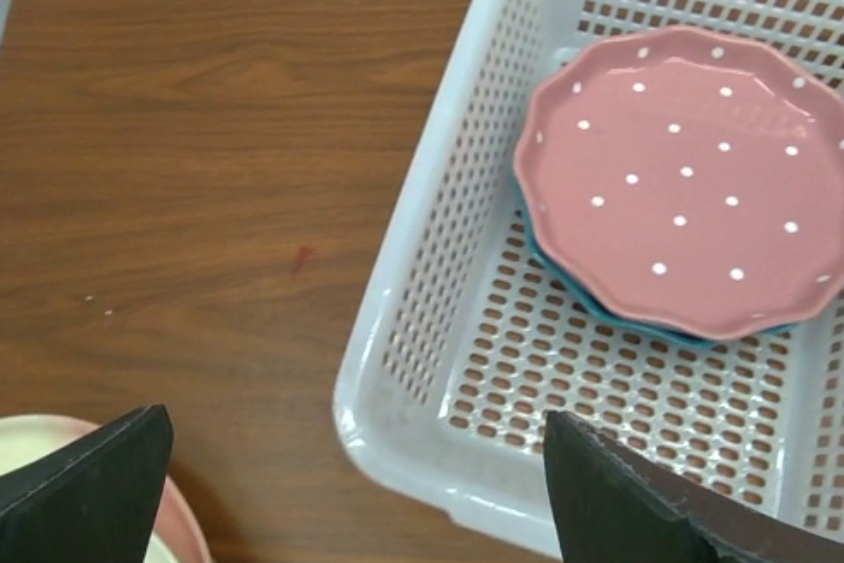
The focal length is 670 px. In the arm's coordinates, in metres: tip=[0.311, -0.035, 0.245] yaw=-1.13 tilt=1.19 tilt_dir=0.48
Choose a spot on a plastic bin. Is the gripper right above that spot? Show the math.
Plastic bin: pixel (803, 422)
Going straight down, the gripper lands at: (396, 486)
Gap right in the image: about 0.210 m
Gap up in the image: about 0.040 m
Image right, in the arm's axes = (cos(yaw), sin(yaw)) = (cos(-1.13), sin(-1.13)) = (0.427, -0.904)
Image up, in the arm's axes = (-sin(yaw), cos(yaw)) = (0.904, 0.427)
Move = gap right * image right + gap up * image up = 0.210 * (0.427, -0.904) + 0.040 * (0.904, 0.427) = (0.126, -0.173) m
Goal = tip + move = (0.311, -0.035) + (0.126, -0.173) = (0.437, -0.208) m
Distance to move = sqrt(0.126^2 + (-0.173)^2) = 0.214 m
Lined up (within 0.02 m)? 0.214 >= 0.02, so no
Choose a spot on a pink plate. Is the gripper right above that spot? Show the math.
Pink plate: pixel (700, 179)
Going straight down, the gripper lands at: (396, 486)
Gap right in the image: about 0.166 m
Gap up in the image: about 0.172 m
Image right, in the arm's axes = (cos(yaw), sin(yaw)) = (cos(-1.13), sin(-1.13)) = (0.427, -0.904)
Image up, in the arm's axes = (-sin(yaw), cos(yaw)) = (0.904, 0.427)
Move = gap right * image right + gap up * image up = 0.166 * (0.427, -0.904) + 0.172 * (0.904, 0.427) = (0.226, -0.077) m
Goal = tip + move = (0.311, -0.035) + (0.226, -0.077) = (0.537, -0.112) m
Distance to move = sqrt(0.226^2 + (-0.077)^2) = 0.239 m
Lined up (within 0.02 m)? 0.239 >= 0.02, so no
